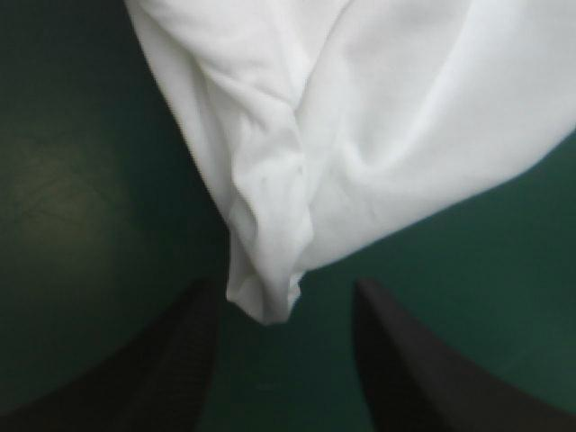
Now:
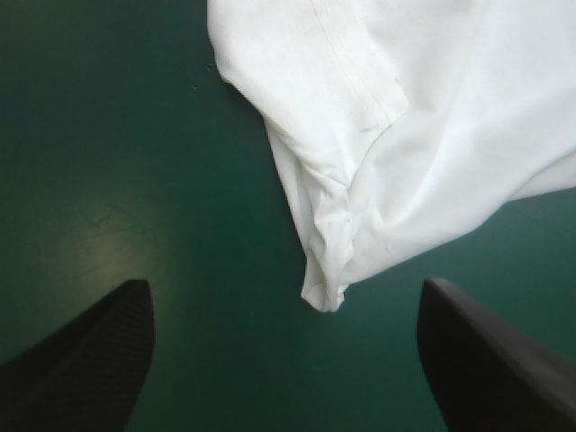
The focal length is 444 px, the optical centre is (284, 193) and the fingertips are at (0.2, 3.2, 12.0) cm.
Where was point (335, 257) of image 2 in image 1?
[278, 245]
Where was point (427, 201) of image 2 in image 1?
[445, 120]
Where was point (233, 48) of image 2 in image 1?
out of view
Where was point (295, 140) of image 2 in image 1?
[175, 10]
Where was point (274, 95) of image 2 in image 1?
out of view
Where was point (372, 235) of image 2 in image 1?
[344, 190]
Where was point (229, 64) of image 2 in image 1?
out of view
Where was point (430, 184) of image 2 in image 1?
[449, 90]
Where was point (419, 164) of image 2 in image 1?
[429, 52]
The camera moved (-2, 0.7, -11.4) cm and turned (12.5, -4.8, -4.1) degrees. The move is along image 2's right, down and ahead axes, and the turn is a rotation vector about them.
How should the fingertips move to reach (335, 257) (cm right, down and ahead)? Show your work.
Match in image 1: (278, 245)
Lens distortion: small
Corrected for the turn = (278, 245) rotated by (-12.5, 4.8, 4.1) degrees = (309, 348)
Disparity in y = 348 - 257 = 91 px
Pixels from centre = 348 - 193 = 155 px
Depth = (focal length * move down - pixels from centre * move ahead) / disparity = (444 * 0.7 - 155 * (-11.4)) / 91 = (310.8 - (-1767)) / 91 = 2077.8 / 91 = 22.8 cm
Right of the camera = (x - centre x) * depth / focal length = (335 - 284) * 22.8 / 444 = 2.6 cm
Down from the camera = (y - centre y) * depth / focal length = (257 - 193) * 22.8 / 444 = 3.3 cm
From the fingertips = (right, down, depth) - fingertips = (2.6, 3.3, 22.8) - (0.2, 3.2, 12.0) = (2.4, 0.1, 10.8) cm
Would closing now pinch that exact spot? no
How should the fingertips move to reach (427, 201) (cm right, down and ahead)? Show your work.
Match in image 1: (445, 120)
Lens distortion: small
Corrected for the turn = (445, 120) rotated by (-12.5, 4.8, 4.1) degrees = (488, 230)
Disparity in x = 488 - 427 = 61 px
Pixels from centre = 488 - 284 = 204 px
Depth = (focal length * move right - pixels from centre * move ahead) / disparity = (444 * (-2) - 204 * (-11.4)) / 61 = (-888 - (-2325.6)) / 61 = 1437.6 / 61 = 23.6 cm
Right of the camera = (x - centre x) * depth / focal length = (427 - 284) * 23.6 / 444 = 7.6 cm
Down from the camera = (y - centre y) * depth / focal length = (201 - 193) * 23.6 / 444 = 0.4 cm
From the fingertips = (right, down, depth) - fingertips = (7.6, 0.4, 23.6) - (0.2, 3.2, 12.0) = (7.4, -2.8, 11.6) cm
Would closing now pinch that exact spot? no
